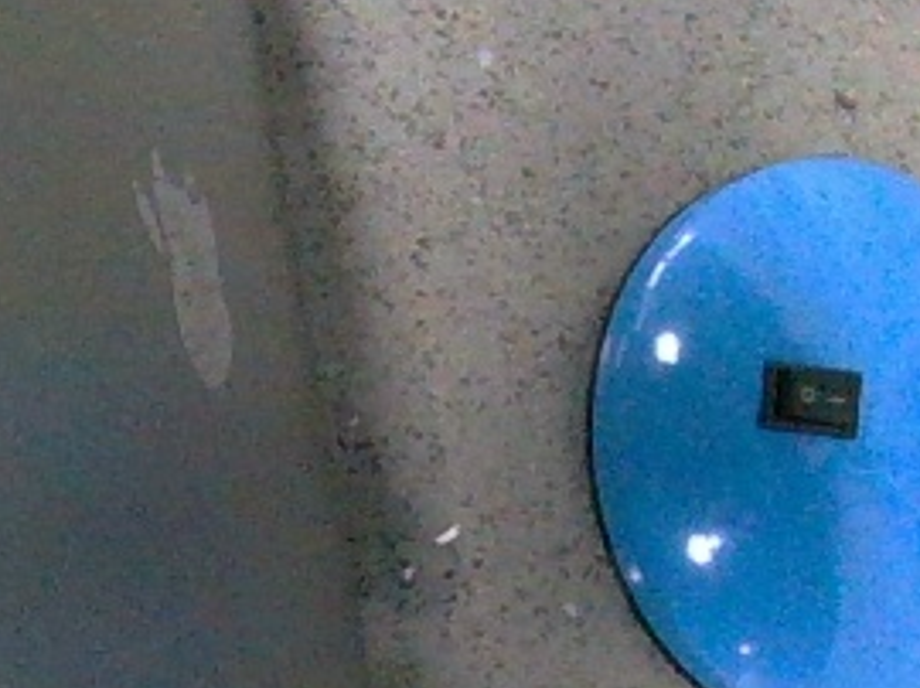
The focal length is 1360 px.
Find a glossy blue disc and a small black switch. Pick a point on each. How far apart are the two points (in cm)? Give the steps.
Glossy blue disc: at (846, 587), depth ≈ 30.5 cm
Small black switch: at (816, 400), depth ≈ 28.6 cm
Difference across the image ≈ 4.3 cm
Depth difference = 30.5 - 28.6 = 1.9 cm
Distance = √(difference across the image² + depth difference²) = √(4.3² + 1.9²) = 4.7 cm
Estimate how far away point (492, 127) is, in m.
0.30
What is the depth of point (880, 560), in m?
0.30
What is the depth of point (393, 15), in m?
0.30
